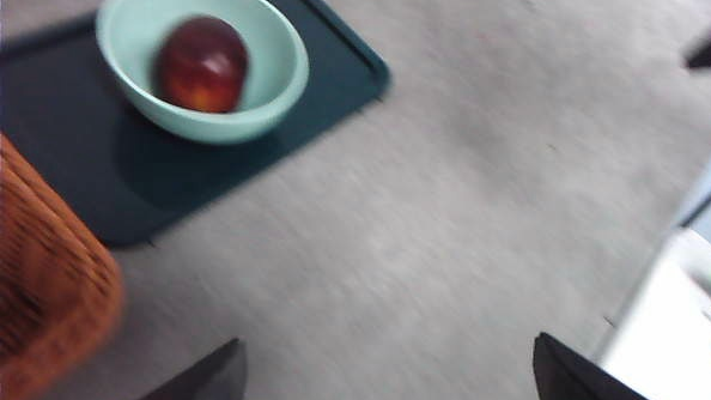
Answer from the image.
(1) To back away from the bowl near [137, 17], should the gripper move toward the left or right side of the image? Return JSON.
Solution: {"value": "right"}
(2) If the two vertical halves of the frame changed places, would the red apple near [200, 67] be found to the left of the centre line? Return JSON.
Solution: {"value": "no"}
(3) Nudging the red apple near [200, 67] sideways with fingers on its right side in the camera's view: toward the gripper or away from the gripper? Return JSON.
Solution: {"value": "away from the gripper"}
